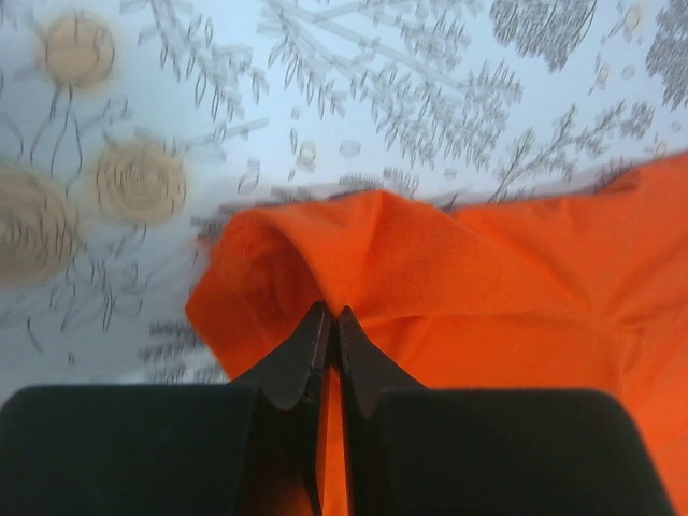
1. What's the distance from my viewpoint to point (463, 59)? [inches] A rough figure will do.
roughly 6 inches
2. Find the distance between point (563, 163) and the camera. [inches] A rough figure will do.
roughly 8 inches
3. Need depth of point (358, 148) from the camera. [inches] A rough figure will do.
roughly 6 inches
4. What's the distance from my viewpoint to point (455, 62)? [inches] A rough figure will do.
roughly 6 inches
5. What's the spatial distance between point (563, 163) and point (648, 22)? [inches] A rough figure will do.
roughly 3 inches
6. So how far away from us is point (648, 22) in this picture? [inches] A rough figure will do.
roughly 8 inches
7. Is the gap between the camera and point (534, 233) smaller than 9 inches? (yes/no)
yes
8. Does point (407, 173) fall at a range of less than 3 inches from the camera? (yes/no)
no
